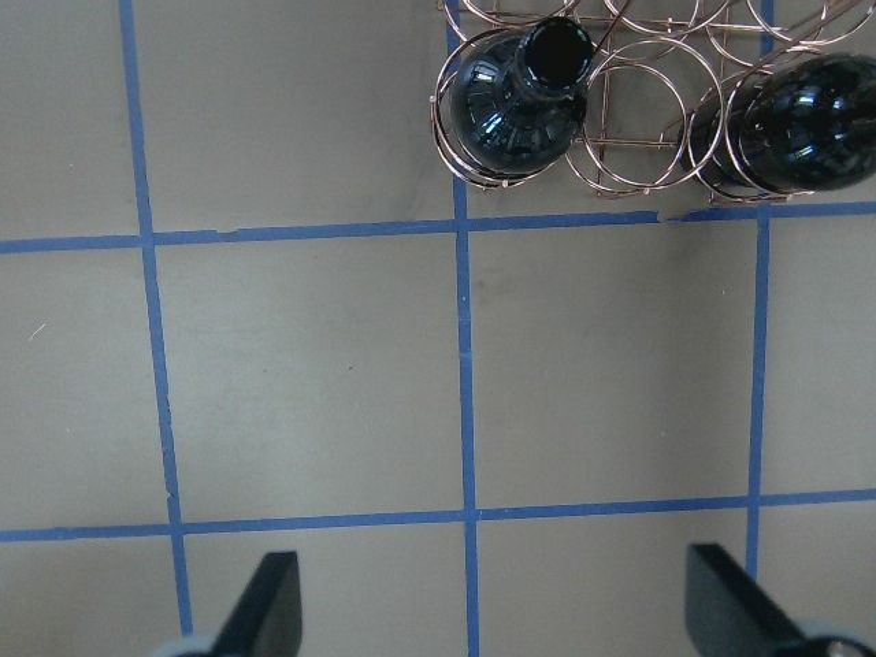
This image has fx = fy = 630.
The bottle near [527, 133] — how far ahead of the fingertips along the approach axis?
16.3 cm.
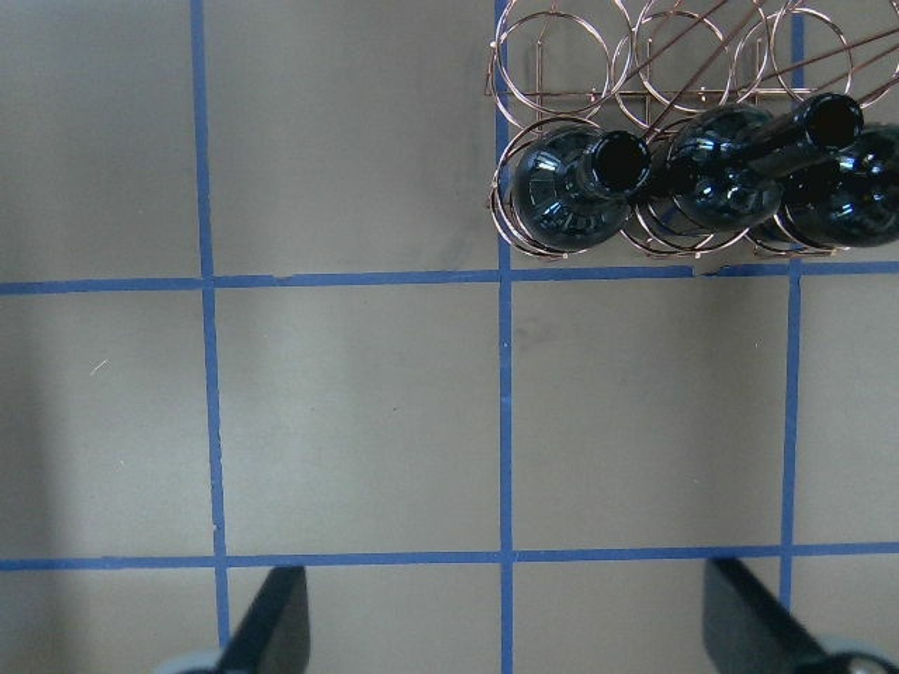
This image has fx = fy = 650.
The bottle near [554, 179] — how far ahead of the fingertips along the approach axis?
20.3 cm.
